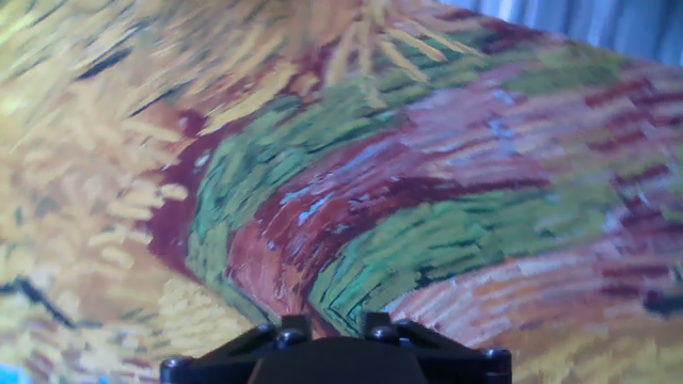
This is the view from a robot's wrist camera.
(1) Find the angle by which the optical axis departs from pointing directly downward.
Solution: 4°
